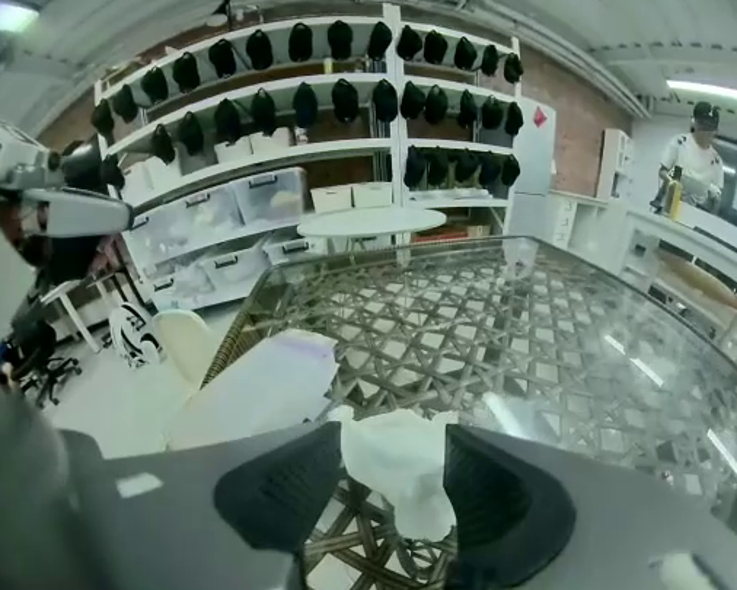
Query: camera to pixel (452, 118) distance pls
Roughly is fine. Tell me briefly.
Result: Along the camera's viewing axis, pixel (452, 118) is 168 centimetres out.
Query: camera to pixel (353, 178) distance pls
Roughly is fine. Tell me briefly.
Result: Along the camera's viewing axis, pixel (353, 178) is 189 centimetres out.
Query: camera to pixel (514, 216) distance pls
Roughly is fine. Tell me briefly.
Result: Along the camera's viewing axis, pixel (514, 216) is 167 centimetres out.
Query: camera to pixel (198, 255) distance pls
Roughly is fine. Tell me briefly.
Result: Along the camera's viewing axis, pixel (198, 255) is 143 centimetres out.
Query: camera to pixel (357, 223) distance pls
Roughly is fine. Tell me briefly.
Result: Along the camera's viewing axis, pixel (357, 223) is 65 centimetres out.
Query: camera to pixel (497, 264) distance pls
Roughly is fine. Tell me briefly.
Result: Along the camera's viewing axis, pixel (497, 264) is 36 centimetres out.
